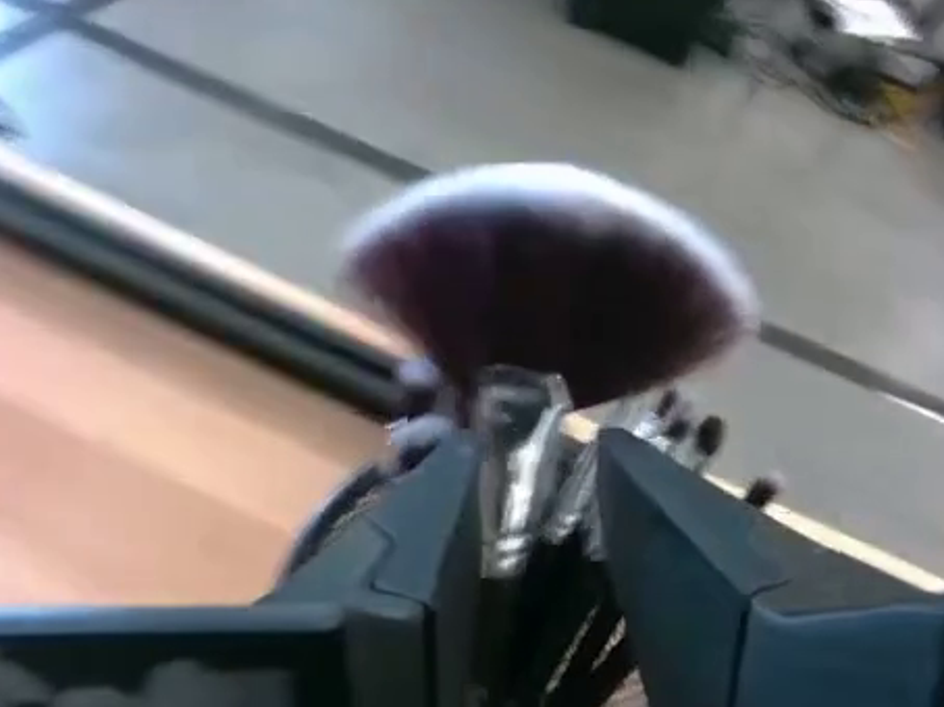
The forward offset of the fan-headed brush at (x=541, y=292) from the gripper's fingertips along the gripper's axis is 2.9 cm.
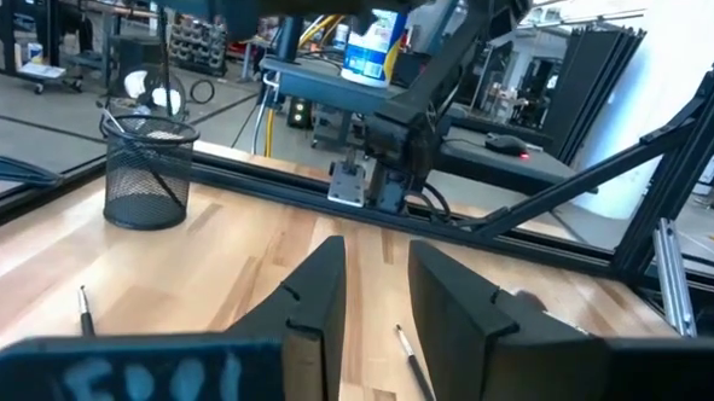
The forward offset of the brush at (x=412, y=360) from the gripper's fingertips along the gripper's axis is 14.7 cm.
